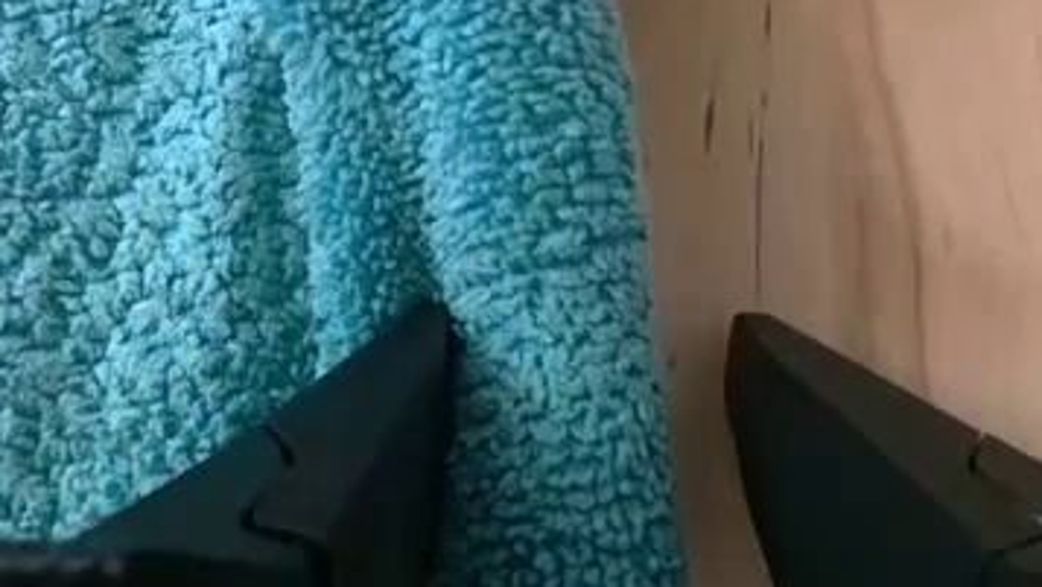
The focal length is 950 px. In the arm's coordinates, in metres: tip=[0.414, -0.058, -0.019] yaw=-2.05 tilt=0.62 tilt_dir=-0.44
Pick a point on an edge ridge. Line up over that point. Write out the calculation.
Edge ridge: pixel (544, 395)
Spot straight below the gripper: (608, 360)
Offset right in the picture ≈ -0.008 m
Offset up in the picture ≈ -0.004 m
Picture right, in the arm's axes = (cos(yaw), sin(yaw)) = (cos(-2.05), sin(-2.05)) = (-0.461, -0.887)
Picture up, in the arm's axes = (-sin(yaw), cos(yaw)) = (0.887, -0.461)
Move = offset right × picture right + offset up × picture up = -0.008 × (-0.461, -0.887) + (-0.004) × (0.887, -0.461) = (0.000, 0.009) m
Target = tip + move = (0.414, -0.058) + (0.000, 0.009) = (0.414, -0.049) m
Length of the move = √(0.000² + 0.009²) = 0.009 m
Already lined up (within 0.02 m)? 0.009 < 0.02, so yes
